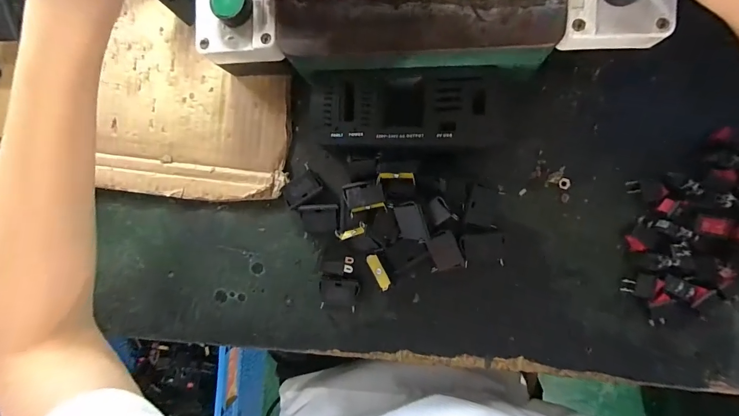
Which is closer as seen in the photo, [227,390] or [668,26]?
[668,26]

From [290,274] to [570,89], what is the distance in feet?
0.934

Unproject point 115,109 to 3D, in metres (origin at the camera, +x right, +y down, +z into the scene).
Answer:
(-0.238, -0.092, 0.342)

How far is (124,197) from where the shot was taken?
345mm

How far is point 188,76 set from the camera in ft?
1.101

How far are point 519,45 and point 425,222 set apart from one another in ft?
0.459

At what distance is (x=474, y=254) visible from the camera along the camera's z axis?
30.0cm

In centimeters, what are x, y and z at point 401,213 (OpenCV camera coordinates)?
(2.6, 0.5, 29.6)

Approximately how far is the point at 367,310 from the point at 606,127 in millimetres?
247

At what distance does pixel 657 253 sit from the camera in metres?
0.275

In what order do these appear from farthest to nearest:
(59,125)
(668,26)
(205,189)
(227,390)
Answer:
(227,390) → (205,189) → (668,26) → (59,125)

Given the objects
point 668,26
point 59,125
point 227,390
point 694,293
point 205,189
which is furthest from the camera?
point 227,390

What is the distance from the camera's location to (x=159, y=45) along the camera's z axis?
33.8 cm

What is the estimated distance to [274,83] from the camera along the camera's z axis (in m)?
0.325

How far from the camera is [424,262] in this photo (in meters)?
0.308

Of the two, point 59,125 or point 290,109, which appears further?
point 290,109

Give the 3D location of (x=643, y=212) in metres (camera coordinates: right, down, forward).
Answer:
(0.212, 0.003, 0.282)

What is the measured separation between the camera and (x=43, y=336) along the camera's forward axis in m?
0.232

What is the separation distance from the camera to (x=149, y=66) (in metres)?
0.341

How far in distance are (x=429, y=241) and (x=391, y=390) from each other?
0.683 ft

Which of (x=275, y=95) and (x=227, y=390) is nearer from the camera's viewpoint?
(x=275, y=95)

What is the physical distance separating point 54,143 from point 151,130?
0.475ft

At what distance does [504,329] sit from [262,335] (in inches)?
8.37
